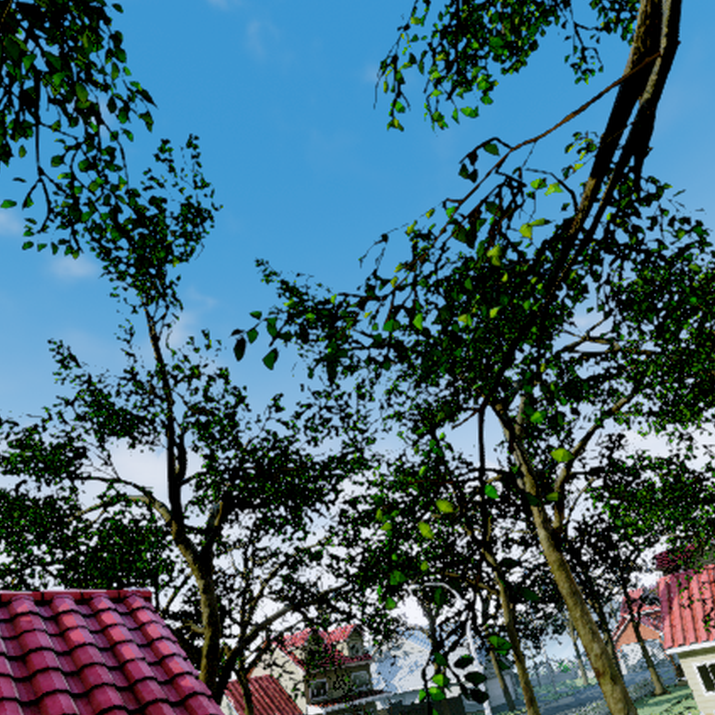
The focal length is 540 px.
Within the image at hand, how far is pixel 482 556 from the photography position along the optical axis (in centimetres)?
311

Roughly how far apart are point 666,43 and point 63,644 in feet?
29.6

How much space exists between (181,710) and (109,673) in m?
1.08

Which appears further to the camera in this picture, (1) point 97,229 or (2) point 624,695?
(2) point 624,695

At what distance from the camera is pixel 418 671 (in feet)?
183

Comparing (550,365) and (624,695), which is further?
(624,695)

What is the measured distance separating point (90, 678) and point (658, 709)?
3592 cm

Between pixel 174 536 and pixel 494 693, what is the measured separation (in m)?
50.2

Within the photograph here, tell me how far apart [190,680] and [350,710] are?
44.5 m

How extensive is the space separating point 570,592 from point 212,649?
21568mm

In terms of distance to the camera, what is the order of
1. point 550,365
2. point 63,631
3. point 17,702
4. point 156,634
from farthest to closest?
point 156,634 → point 63,631 → point 17,702 → point 550,365

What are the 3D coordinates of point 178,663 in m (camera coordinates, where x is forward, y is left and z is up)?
(7.60, 2.56, -4.42)

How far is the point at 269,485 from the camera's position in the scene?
42.4ft

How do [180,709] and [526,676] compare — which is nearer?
[180,709]

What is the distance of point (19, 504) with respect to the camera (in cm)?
1794

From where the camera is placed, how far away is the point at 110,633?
7.80 meters

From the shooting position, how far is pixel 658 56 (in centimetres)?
270

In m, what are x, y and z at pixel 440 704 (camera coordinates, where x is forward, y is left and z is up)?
(44.62, -7.24, -30.15)

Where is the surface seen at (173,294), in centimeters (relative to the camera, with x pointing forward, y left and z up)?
(1279, 421, 138)

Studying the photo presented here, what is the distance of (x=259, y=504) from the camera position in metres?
13.4

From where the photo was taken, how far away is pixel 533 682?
225ft

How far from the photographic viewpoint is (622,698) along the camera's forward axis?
78.4 feet

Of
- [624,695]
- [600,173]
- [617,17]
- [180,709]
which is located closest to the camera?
[600,173]
